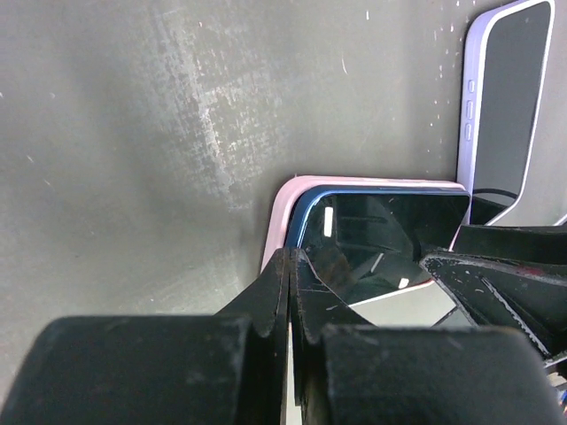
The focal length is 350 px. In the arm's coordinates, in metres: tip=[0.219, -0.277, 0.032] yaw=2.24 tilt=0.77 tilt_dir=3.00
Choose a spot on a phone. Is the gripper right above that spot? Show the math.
Phone: pixel (365, 236)
Going straight down, the gripper lands at: (265, 240)
Offset right in the picture ≈ 0.048 m
Offset up in the picture ≈ -0.005 m
Picture right, in the arm's axes = (cos(yaw), sin(yaw)) = (cos(2.24), sin(2.24)) = (-0.620, 0.784)
Picture up, in the arm's axes = (-sin(yaw), cos(yaw)) = (-0.784, -0.620)
Move = offset right × picture right + offset up × picture up = 0.048 × (-0.620, 0.784) + (-0.005) × (-0.784, -0.620) = (-0.026, 0.041) m
Goal = tip + move = (0.219, -0.277) + (-0.026, 0.041) = (0.193, -0.236) m
Distance to move = √((-0.026)² + 0.041²) = 0.049 m
Lined up (within 0.02 m)? 0.049 ≥ 0.02, so no
